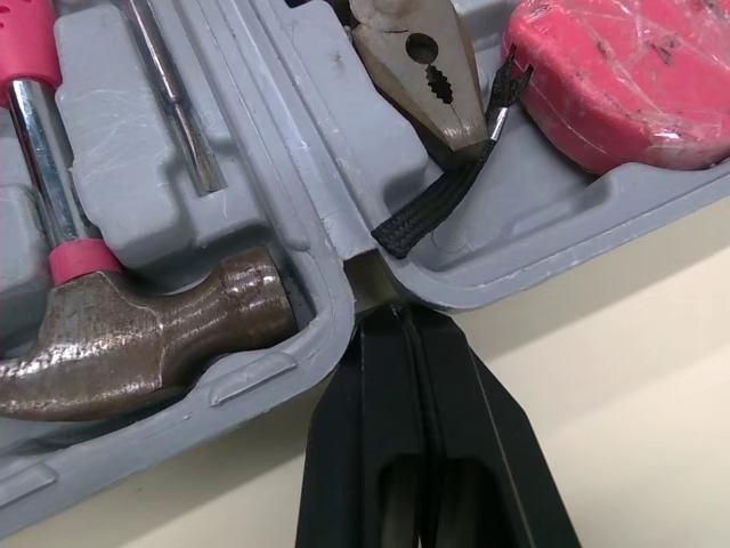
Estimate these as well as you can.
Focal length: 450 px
How much distance separates the camera from the surface at (x=90, y=491)? Tell me briefly.
6.9 centimetres.
What's the distance from my viewpoint to the surface at (x=38, y=416)? Tell me briefly.
About 7.6 centimetres.
Can you tell how far the surface at (x=379, y=198) is from the camera? Tell me briefly.
9.0 centimetres or so.
Depth of the surface at (x=568, y=203) from the viewer? Tell me briefly.
I'd say 10.5 centimetres.
How far away does the surface at (x=413, y=50) sit from the point where this was shot? Tell me briefly.
Approximately 10.5 centimetres.
From where this photo was taken, how far away is the surface at (x=110, y=178)? Tell me briefly.
That's 9.0 centimetres.
The surface at (x=218, y=443): more than 4 centimetres from the lens or not?
yes
